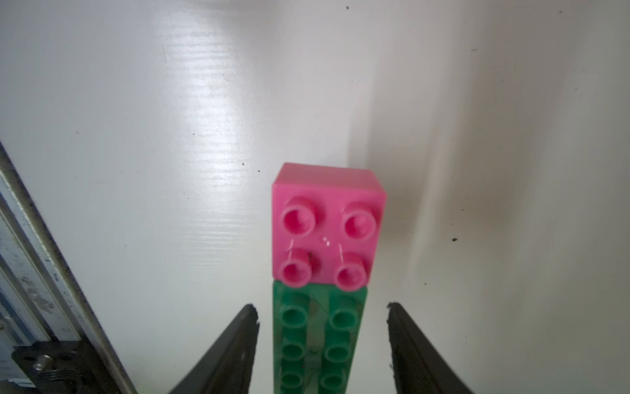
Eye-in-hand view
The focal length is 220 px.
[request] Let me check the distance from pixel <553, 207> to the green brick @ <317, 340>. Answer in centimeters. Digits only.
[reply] 21
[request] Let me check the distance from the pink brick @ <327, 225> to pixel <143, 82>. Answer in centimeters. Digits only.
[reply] 14
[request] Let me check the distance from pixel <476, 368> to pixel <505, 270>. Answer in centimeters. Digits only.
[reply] 14
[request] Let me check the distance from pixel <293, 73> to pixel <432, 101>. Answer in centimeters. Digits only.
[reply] 9
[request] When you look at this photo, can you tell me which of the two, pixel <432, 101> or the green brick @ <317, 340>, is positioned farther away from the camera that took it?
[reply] pixel <432, 101>
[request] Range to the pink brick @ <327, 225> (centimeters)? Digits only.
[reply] 8
